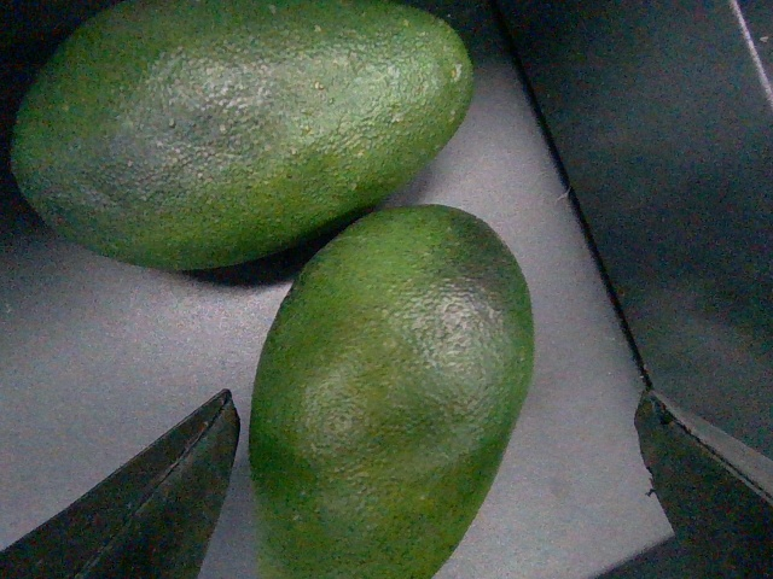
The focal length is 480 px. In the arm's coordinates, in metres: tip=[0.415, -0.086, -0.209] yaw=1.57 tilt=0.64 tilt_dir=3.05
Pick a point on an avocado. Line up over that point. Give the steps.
Avocado: at (393, 399)
Going straight down, the gripper lands at: (425, 403)
Offset right in the image: about -0.008 m
Offset up in the image: about 0.002 m
Image right, in the arm's axes = (cos(yaw), sin(yaw)) = (cos(1.57), sin(1.57)) = (0.001, 1.000)
Image up, in the arm's axes = (-sin(yaw), cos(yaw)) = (-1.000, 0.001)
Move = offset right * image right + offset up * image up = -0.008 * (0.001, 1.000) + 0.002 * (-1.000, 0.001) = (-0.002, -0.008) m
Target = tip + move = (0.415, -0.086) + (-0.002, -0.008) = (0.413, -0.094) m
Distance to move = sqrt((-0.002)^2 + (-0.008)^2) = 0.008 m
Lined up to begin with (within 0.02 m)? 0.008 < 0.02, so yes
